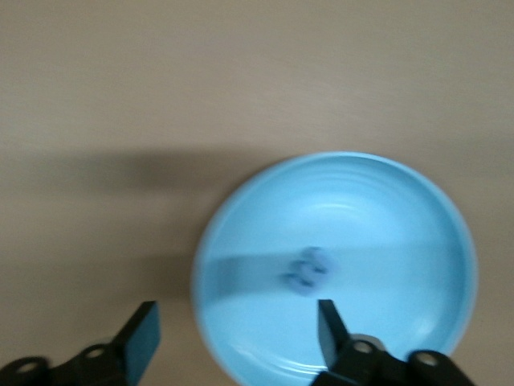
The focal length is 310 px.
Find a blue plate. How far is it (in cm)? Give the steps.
Position in the image: (393, 240)
Edge pixels: (194, 295), (469, 234)
Size in the image = √((469 − 194)² + (295 − 234)²) = 282 px
Physical size ≈ 19.7 cm
Distance from the camera = focal length × physical size / size in the image = 310 × 19.7 / 282 = 21.7 cm
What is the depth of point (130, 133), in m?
0.222
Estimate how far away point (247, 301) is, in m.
0.238
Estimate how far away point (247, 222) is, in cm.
22.5
